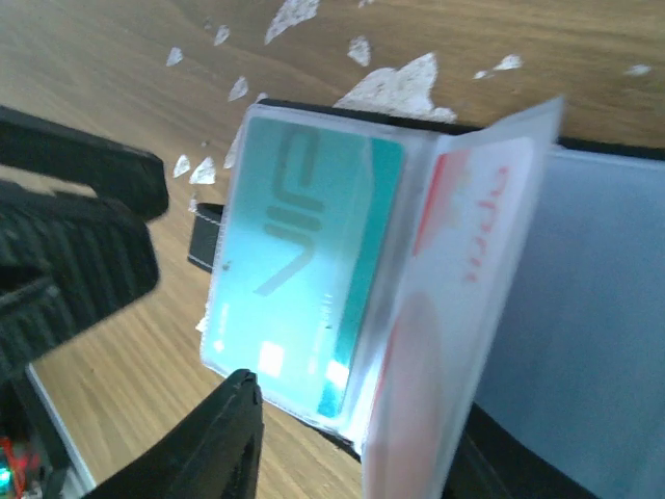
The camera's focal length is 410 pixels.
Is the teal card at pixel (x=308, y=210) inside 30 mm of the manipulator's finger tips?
no
